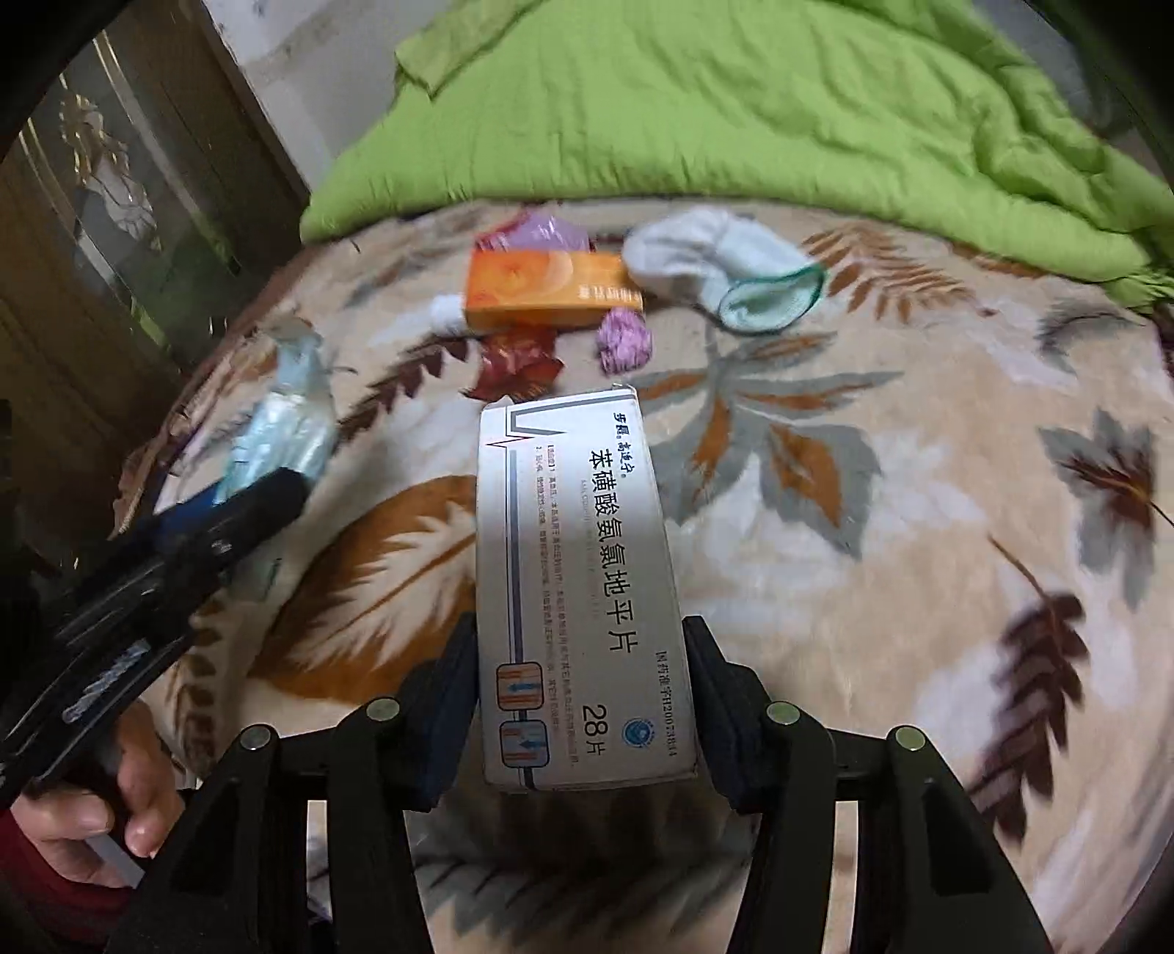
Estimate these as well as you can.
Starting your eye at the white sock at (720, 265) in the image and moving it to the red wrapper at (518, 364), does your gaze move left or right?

left

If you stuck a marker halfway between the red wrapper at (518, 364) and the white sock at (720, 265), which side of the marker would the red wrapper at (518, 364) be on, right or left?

left

